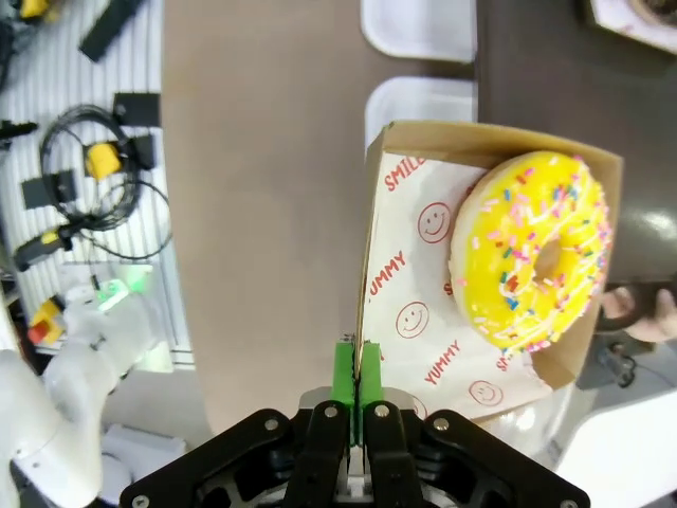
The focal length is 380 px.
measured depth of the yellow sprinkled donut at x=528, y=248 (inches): 5.3
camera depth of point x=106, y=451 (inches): 59.9
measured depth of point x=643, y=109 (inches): 9.0
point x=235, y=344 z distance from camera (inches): 21.0
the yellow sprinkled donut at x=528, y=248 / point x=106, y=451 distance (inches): 82.8
